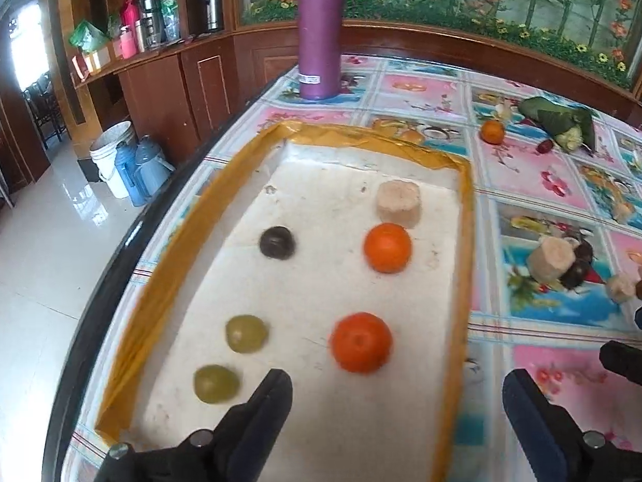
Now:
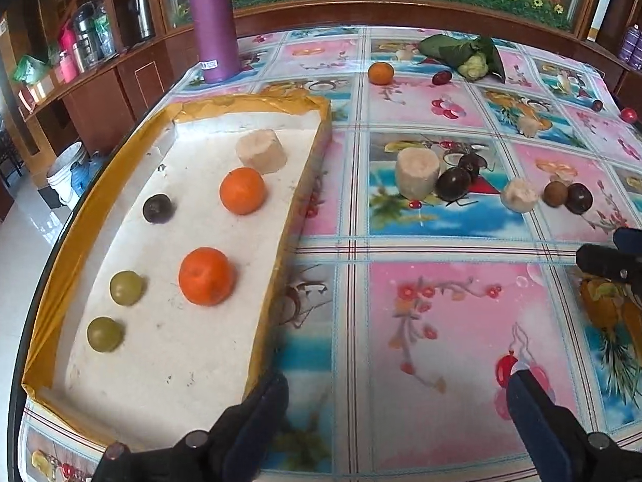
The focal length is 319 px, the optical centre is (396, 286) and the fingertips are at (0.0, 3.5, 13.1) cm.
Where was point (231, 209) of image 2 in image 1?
[373, 265]
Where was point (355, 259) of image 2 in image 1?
[501, 339]
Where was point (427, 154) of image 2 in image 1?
[563, 246]
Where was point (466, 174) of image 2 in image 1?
[587, 266]
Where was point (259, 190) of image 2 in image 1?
[407, 250]
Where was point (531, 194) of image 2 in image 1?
[631, 289]
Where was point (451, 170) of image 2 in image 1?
[576, 262]
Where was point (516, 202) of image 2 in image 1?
[619, 295]
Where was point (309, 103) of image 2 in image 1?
[447, 160]
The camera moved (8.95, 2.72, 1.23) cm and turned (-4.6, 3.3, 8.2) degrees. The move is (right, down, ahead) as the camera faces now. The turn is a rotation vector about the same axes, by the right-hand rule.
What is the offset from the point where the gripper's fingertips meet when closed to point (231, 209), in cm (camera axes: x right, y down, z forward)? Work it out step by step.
Match in image 1: (373, 265)
Lens distortion: too large to triangulate
Depth ~ 20.2 cm
Right of the camera ~ -11.8 cm
Down from the camera ~ -5.5 cm
From the fingertips = (right, down, depth) - fingertips = (-11.8, -5.5, 20.2) - (0.0, 3.5, 13.1) = (-11.8, -9.0, 7.1) cm
Between the fingers? no
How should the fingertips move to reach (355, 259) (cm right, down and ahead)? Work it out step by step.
Match in image 1: (501, 339)
Lens distortion: small
With the camera's turn undone = (501, 339) rotated by (4.6, -3.3, -8.2) degrees = (485, 299)
Disparity in x = 485 - 355 = 130 px
Pixels from centre = 485 - 396 = 89 px
Depth = (focal length * move right - pixels from centre * move ahead) / disparity = (319 * 8.95 - 89 * 1.23) / 130 = (2855.05 - 109.47) / 130 = 2745.58 / 130 = 21.1 cm
Right of the camera = (x - centre x) * depth / focal length = (355 - 396) * 21.1 / 319 = -2.7 cm
Down from the camera = (y - centre y) * depth / focal length = (259 - 286) * 21.1 / 319 = -1.8 cm
From the fingertips = (right, down, depth) - fingertips = (-2.7, -1.8, 21.1) - (0.0, 3.5, 13.1) = (-2.7, -5.3, 8.0) cm
Between the fingers? no
